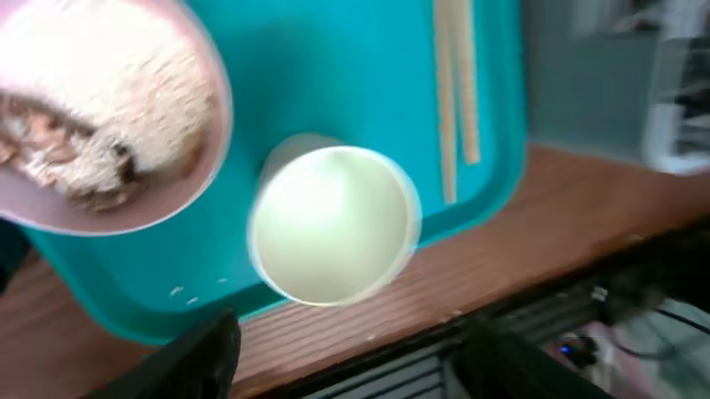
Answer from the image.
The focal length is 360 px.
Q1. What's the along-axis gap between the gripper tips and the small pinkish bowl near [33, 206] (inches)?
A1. 2.9 inches.

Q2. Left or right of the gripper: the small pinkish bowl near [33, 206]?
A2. Left.

